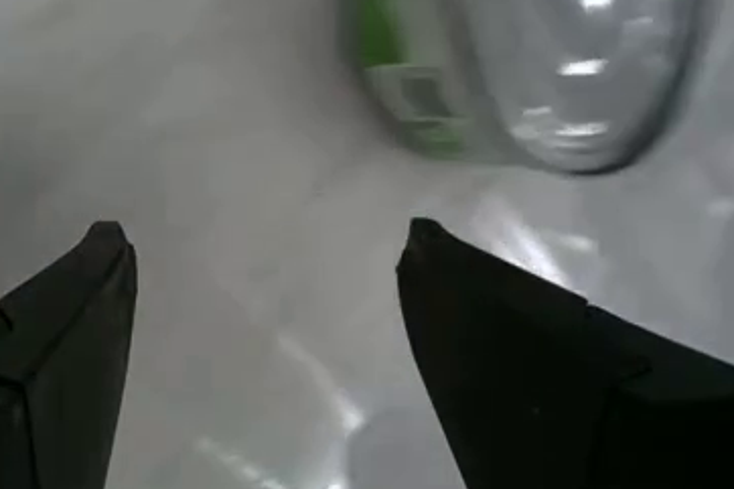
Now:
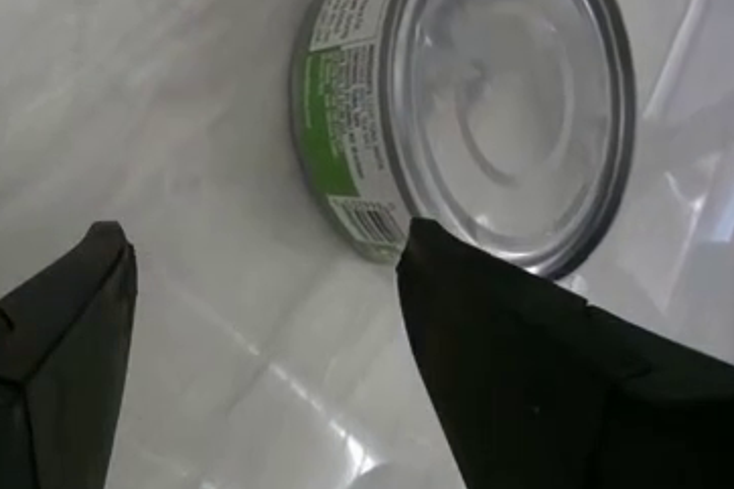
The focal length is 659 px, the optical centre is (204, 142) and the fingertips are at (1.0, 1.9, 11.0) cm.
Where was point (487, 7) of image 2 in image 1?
out of view
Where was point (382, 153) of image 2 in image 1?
[437, 13]
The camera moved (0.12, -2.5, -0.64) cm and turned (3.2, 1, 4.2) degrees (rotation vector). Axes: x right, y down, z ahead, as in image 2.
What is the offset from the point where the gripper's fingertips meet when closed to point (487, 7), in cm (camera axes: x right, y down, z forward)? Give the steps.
Same point in image 1: out of view, so can't triangulate
Estimated depth ~ 15.4 cm
Right of the camera = (x - centre x) * depth / focal length = (487 - 204) * 15.4 / 659 = 6.6 cm
Down from the camera = (y - centre y) * depth / focal length = (7 - 142) * 15.4 / 659 = -3.2 cm
From the fingertips = (right, down, depth) - fingertips = (6.6, -3.2, 15.4) - (1.0, 1.9, 11.0) = (5.6, -5.1, 4.4) cm
Between the fingers? no
